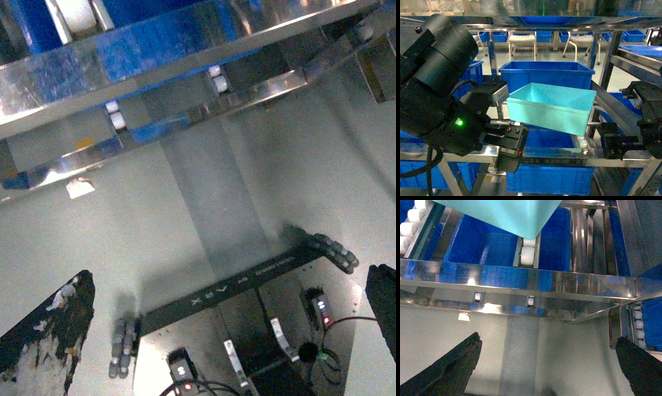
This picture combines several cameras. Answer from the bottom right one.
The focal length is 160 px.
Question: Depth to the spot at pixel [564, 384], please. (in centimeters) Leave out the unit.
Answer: 84.8

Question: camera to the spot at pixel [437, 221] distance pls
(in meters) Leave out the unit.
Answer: 0.362

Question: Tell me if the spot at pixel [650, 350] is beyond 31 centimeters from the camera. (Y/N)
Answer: Y

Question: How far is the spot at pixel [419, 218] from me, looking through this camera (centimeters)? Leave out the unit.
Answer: 31.1

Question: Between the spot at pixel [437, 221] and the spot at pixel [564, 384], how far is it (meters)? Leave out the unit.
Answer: 0.863

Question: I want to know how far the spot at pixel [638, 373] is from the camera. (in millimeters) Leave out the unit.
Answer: 82

